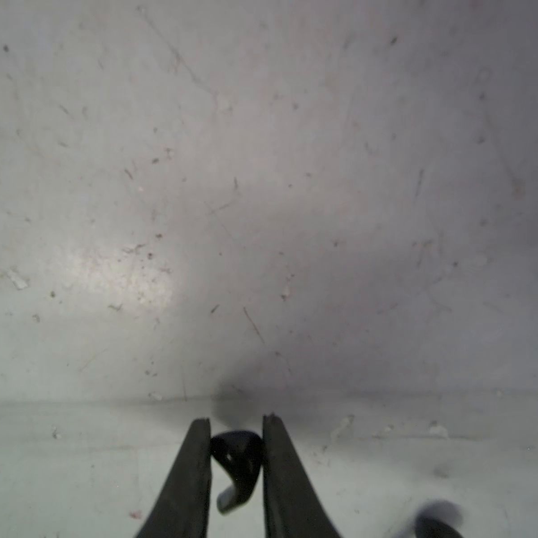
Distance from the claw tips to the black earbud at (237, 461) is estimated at 0.8 cm.
